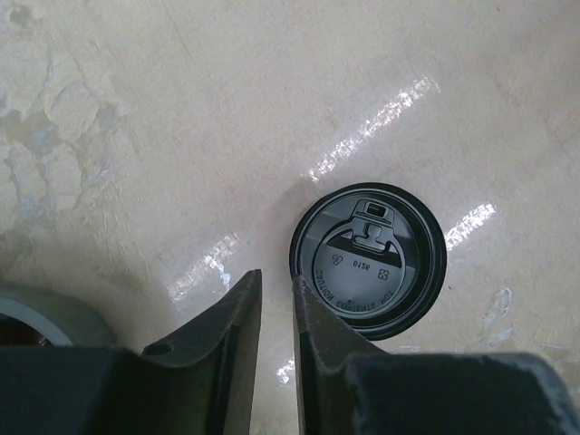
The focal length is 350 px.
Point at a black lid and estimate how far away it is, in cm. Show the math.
Pixel: (367, 246)
Opposite edges: (316, 203), (431, 305)
Apparent size = √((431 - 316)² + (305 - 203)²) = 154 px
True size ≈ 9.2 cm
Distance from the camera = focal length · true size / apparent size = 350 · 9.2 / 154 = 20.9 cm
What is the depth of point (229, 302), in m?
0.104
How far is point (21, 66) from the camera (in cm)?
22.5
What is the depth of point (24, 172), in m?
0.230
